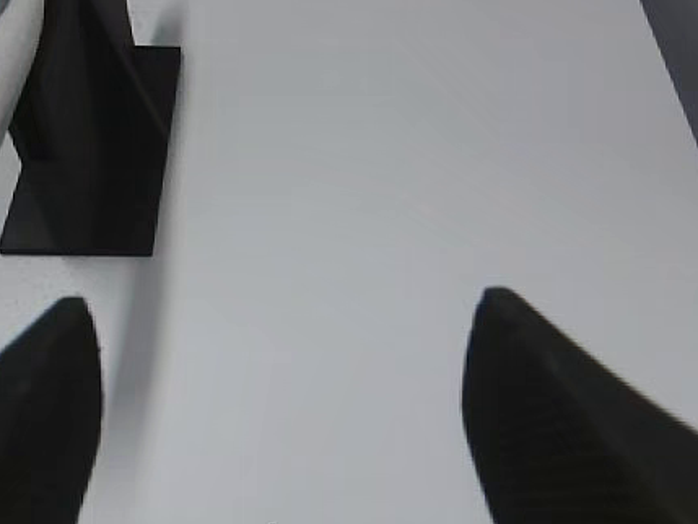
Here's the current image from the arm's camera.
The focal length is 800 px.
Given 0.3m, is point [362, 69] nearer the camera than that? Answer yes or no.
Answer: No
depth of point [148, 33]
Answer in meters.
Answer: That's 0.495m.
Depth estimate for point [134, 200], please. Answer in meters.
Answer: 0.417m or so.
